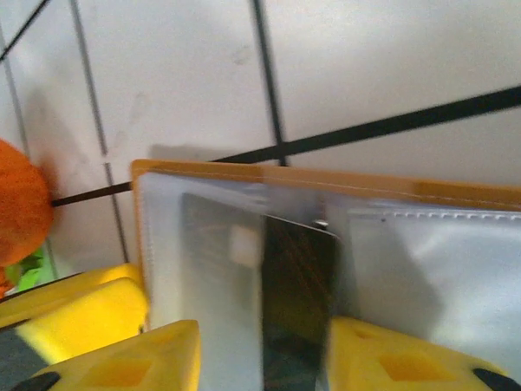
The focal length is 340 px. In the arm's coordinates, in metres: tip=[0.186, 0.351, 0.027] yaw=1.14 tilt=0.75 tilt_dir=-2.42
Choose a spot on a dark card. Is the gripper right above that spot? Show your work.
Dark card: at (297, 287)
Going straight down, the gripper lands at: (277, 328)
Offset right in the image ≈ 0.007 m
Offset up in the image ≈ 0.014 m
Image right, in the arm's axes = (cos(yaw), sin(yaw)) = (cos(1.14), sin(1.14)) = (0.418, 0.909)
Image up, in the arm's axes = (-sin(yaw), cos(yaw)) = (-0.909, 0.418)
Move = offset right × image right + offset up × image up = 0.007 × (0.418, 0.909) + 0.014 × (-0.909, 0.418) = (-0.010, 0.012) m
Goal = tip + move = (0.186, 0.351) + (-0.010, 0.012) = (0.176, 0.363) m
Distance to move = √((-0.010)² + 0.012²) = 0.016 m
Lined up (within 0.02 m)? 0.016 < 0.02, so yes
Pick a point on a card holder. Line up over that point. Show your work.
Card holder: at (341, 185)
Going straight down, the gripper lands at: (277, 328)
Offset right in the image ≈ 0.017 m
Offset up in the image ≈ 0.041 m
Image right, in the arm's axes = (cos(yaw), sin(yaw)) = (cos(1.14), sin(1.14)) = (0.418, 0.909)
Image up, in the arm's axes = (-sin(yaw), cos(yaw)) = (-0.909, 0.418)
Move = offset right × image right + offset up × image up = 0.017 × (0.418, 0.909) + 0.041 × (-0.909, 0.418) = (-0.030, 0.033) m
Goal = tip + move = (0.186, 0.351) + (-0.030, 0.033) = (0.156, 0.384) m
Distance to move = √((-0.030)² + 0.033²) = 0.045 m
Lined up to begin with (within 0.02 m)? 0.045 ≥ 0.02, so no
